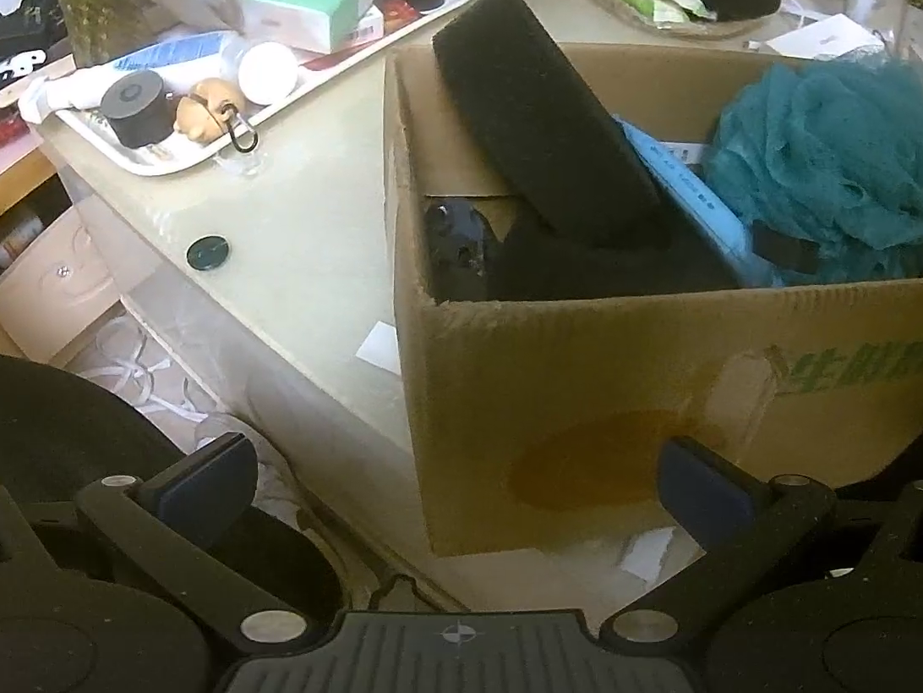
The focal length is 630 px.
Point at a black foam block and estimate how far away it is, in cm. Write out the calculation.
Location: (527, 104)
Edges: (460, 18), (622, 234)
Apparent size = √((622 − 460)² + (234 − 18)²) = 270 px
Physical size ≈ 11.2 cm
Distance = focal length × physical size / apparent size = 630 × 11.2 / 270 = 26.1 cm
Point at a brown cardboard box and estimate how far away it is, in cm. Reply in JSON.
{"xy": [540, 413], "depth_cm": 18.8}
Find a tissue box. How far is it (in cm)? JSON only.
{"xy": [310, 4], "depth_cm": 48.2}
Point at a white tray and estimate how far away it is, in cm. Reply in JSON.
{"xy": [174, 153], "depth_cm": 46.6}
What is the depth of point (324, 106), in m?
0.513
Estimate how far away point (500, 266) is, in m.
0.247
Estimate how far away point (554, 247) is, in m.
0.244
